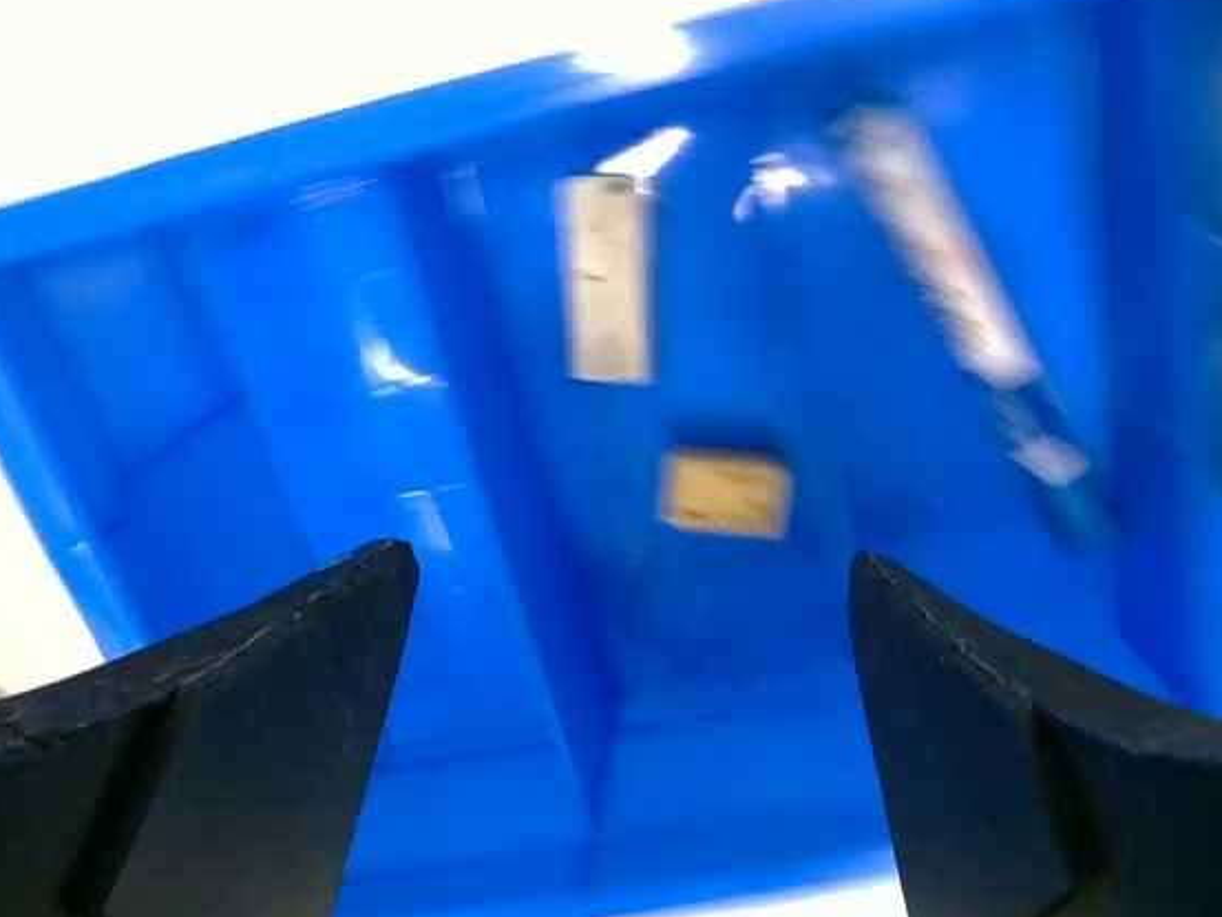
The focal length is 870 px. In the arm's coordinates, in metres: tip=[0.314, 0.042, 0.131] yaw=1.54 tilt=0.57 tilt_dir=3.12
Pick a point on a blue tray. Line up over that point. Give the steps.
Blue tray: pixel (266, 352)
Where the gripper would land: (644, 413)
Error right in the picture ≈ -0.110 m
Error up in the picture ≈ 0.016 m
Picture right, in the arm's axes = (cos(yaw), sin(yaw)) = (cos(1.54), sin(1.54)) = (0.031, 1.000)
Picture up, in the arm's axes = (-sin(yaw), cos(yaw)) = (-1.000, 0.031)
Move = error right * picture right + error up * picture up = -0.110 * (0.031, 1.000) + 0.016 * (-1.000, 0.031) = (-0.019, -0.110) m
Goal = tip + move = (0.314, 0.042) + (-0.019, -0.110) = (0.295, -0.068) m
Distance to move = sqrt((-0.019)^2 + (-0.110)^2) = 0.112 m
Lined up before moving (within 0.02 m)? 0.112 >= 0.02, so no
